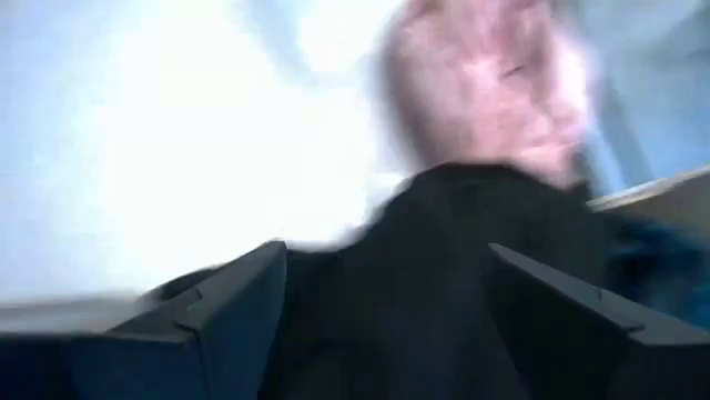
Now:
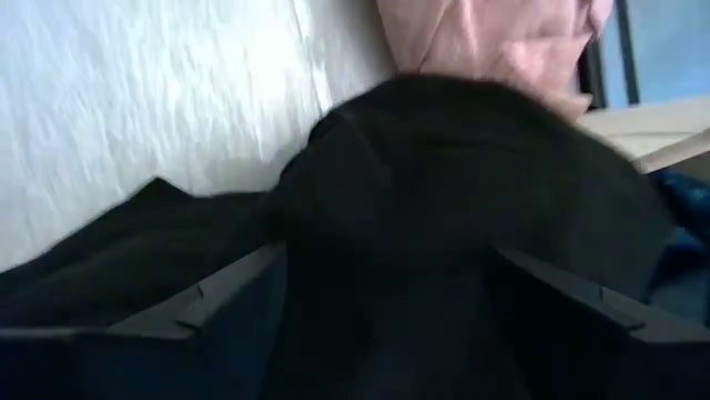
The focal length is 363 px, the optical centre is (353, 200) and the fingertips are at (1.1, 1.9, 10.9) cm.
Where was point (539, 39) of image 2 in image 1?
[539, 144]
